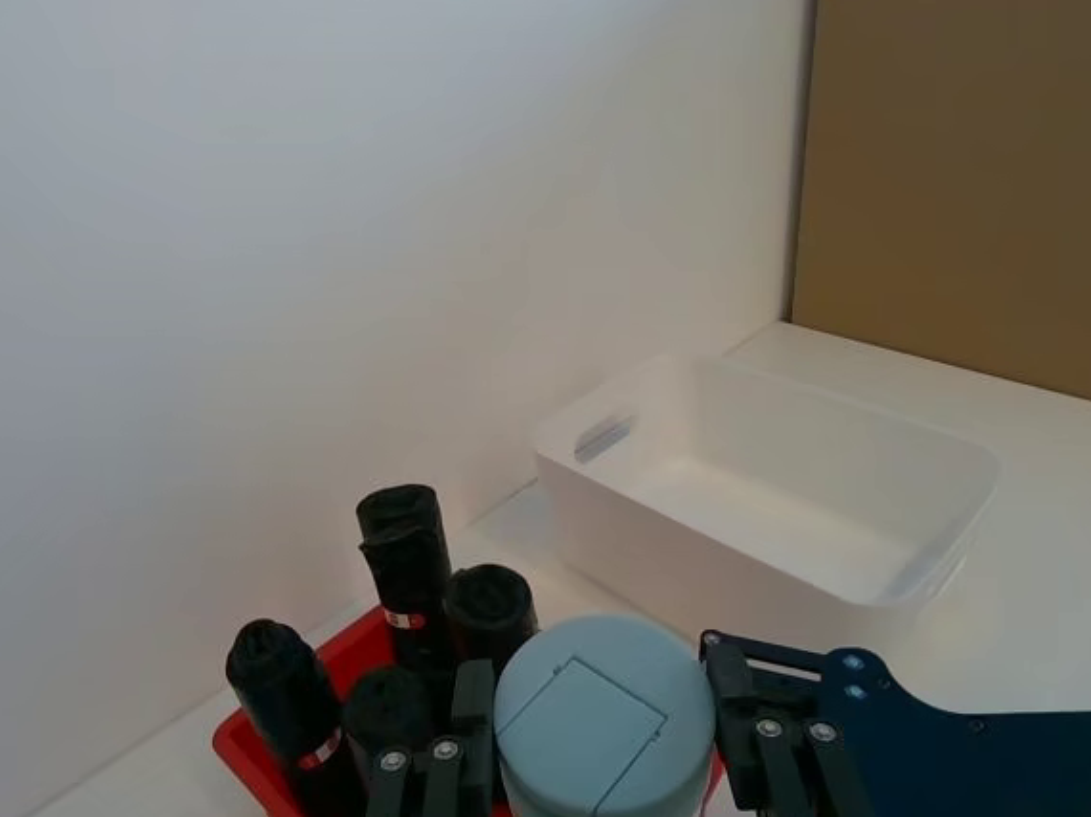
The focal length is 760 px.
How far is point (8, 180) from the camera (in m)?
0.35
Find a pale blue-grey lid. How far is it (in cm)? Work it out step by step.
Location: (605, 735)
Edges: (496, 738), (714, 715)
Size in the image = √((714 − 496)² + (738 − 715)²) = 219 px
True size ≈ 4.8 cm
Distance from the camera = focal length × true size / size in the image = 760 × 4.8 / 219 = 16.7 cm
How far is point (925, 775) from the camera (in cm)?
17.7
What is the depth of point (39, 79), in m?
0.34
